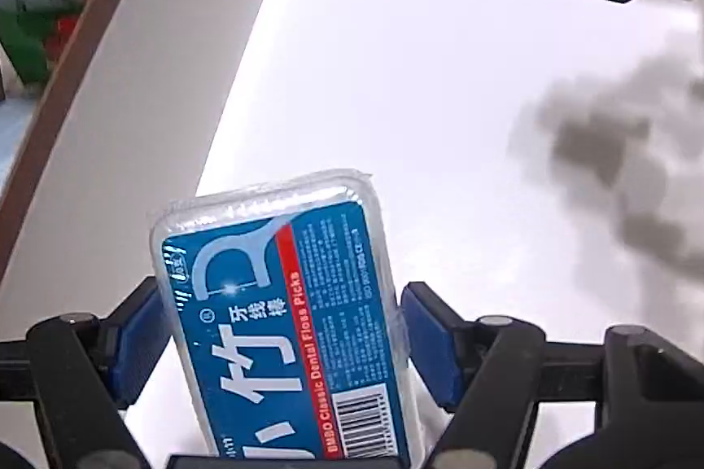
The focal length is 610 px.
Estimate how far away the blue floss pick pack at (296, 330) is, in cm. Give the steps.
Physical span ≈ 5.3 cm
Edges: (179, 355), (398, 310)
Span in pixels = √((398 − 179)² + (355 − 310)²) = 224 px
Distance from the camera = focal length × physical span ÷ span in pixels = 610 × 5.3 ÷ 224 = 14.4 cm
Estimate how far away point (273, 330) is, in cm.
13.6
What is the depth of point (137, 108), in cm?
23.1
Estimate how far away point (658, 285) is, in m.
0.22
